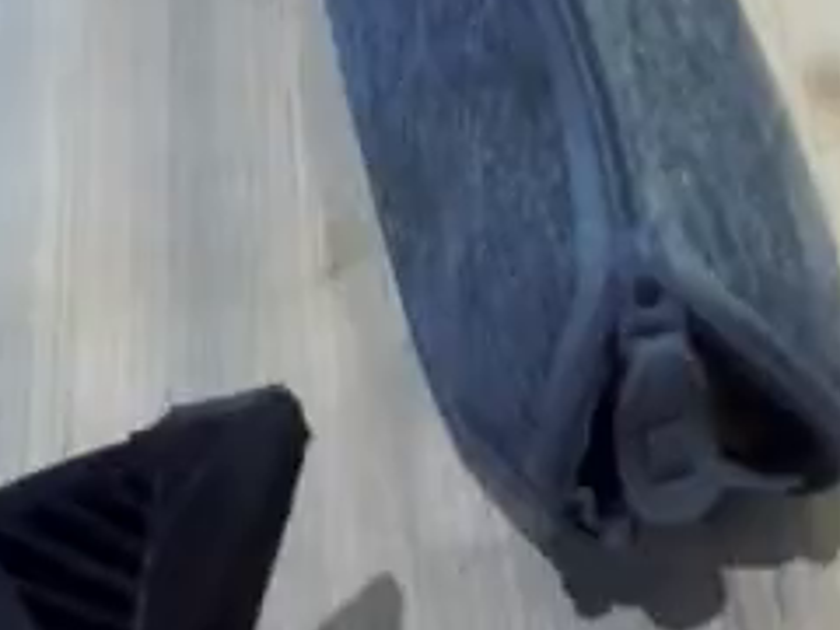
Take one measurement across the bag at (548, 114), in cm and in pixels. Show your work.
Actual size ≈ 8.5 cm
Endpoints: (368, 164), (759, 56)
Size in pixels = sqrt((759 - 368)^2 + (164 - 56)^2) = 406 px
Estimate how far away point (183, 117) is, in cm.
32.5
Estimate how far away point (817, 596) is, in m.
0.27
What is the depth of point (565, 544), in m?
0.27
